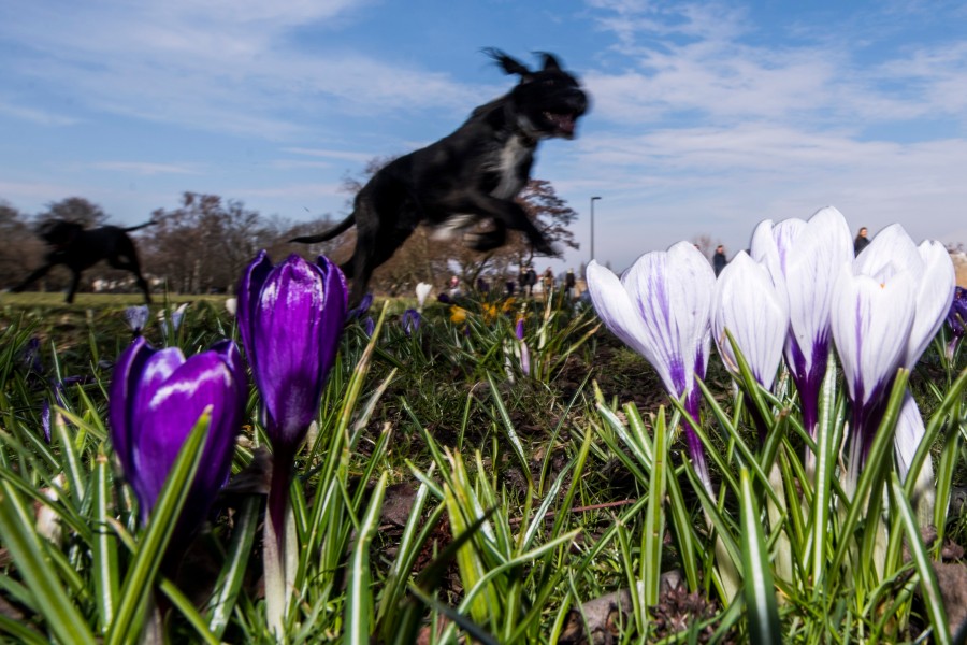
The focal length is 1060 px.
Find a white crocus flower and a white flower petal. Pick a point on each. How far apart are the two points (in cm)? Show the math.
White crocus flower: at (923, 329), depth: about 29.8 cm
White flower petal: at (870, 329), depth: about 29.2 cm
Offset in the image plane: about 1.7 cm
Depth offset = 29.8 - 29.2 = 0.6 cm
Straight-line distance = sqrt(offset in the image plane^2 + depth offset^2) = sqrt(1.7^2 + 0.6^2) = 1.8 cm
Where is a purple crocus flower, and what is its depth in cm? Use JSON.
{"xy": [288, 380], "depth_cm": 28.8}
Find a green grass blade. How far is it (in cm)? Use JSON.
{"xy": [654, 515], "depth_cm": 31.4}
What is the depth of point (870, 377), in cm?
29.8
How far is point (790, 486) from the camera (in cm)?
32.3
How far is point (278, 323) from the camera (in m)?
0.29
